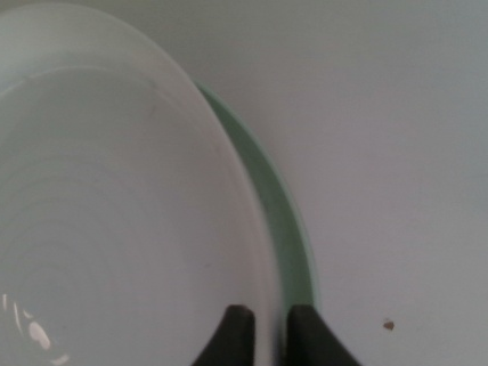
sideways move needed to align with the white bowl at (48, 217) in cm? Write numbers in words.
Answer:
Left eight centimetres.
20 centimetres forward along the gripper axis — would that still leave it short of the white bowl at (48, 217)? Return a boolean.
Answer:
False
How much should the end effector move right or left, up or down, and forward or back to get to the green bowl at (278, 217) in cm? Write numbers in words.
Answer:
Right one centimetre, up zero centimetres, forward seven centimetres.
